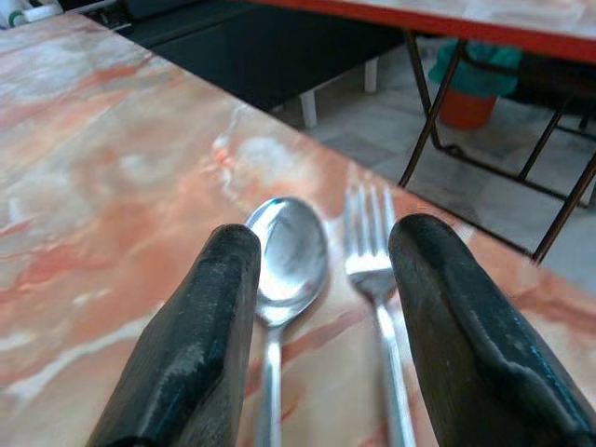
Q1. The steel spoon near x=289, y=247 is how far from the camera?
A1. about 0.161 metres

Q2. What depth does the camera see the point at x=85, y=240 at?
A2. about 0.203 metres

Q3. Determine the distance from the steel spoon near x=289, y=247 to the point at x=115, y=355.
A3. about 0.083 metres

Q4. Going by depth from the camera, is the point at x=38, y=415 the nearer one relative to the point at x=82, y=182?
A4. yes

